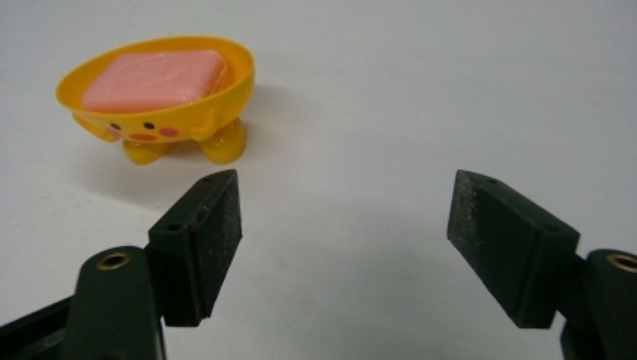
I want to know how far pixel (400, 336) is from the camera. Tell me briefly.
14.4 cm from the camera.
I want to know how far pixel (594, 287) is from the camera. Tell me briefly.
6.1 cm from the camera.
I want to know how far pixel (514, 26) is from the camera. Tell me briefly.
26.2 cm from the camera.
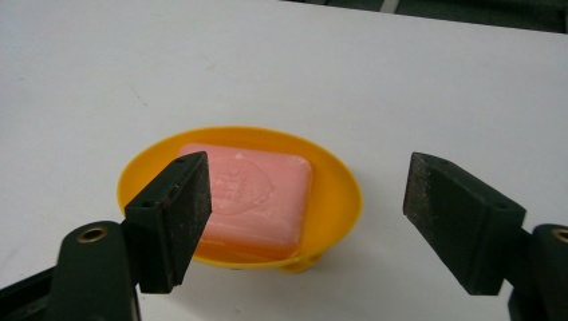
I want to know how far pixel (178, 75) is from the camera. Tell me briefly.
28.1 cm from the camera.
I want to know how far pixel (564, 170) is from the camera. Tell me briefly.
19.2 cm from the camera.
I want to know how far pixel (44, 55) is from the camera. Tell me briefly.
32.1 cm from the camera.
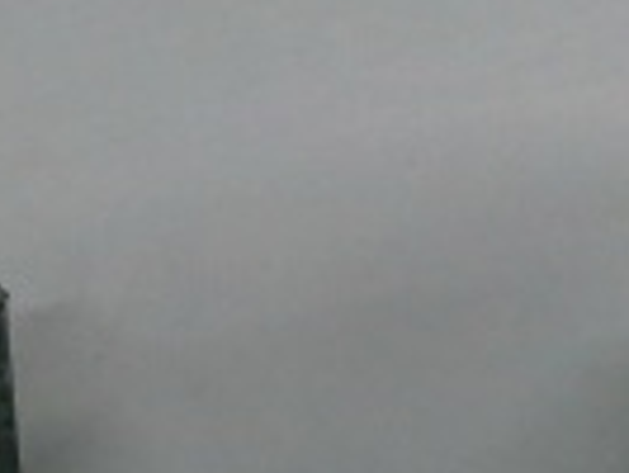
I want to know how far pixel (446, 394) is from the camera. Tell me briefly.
13.0 cm from the camera.
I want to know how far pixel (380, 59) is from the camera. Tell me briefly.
15.0 cm from the camera.
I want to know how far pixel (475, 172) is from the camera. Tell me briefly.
14.3 cm from the camera.
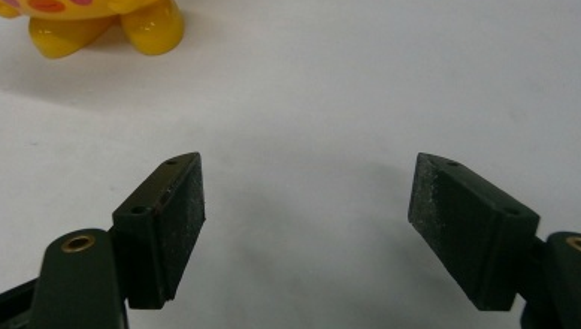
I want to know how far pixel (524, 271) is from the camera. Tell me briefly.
6.9 cm from the camera.
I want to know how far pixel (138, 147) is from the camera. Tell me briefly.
14.3 cm from the camera.
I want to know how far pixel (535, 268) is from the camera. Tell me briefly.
6.7 cm from the camera.
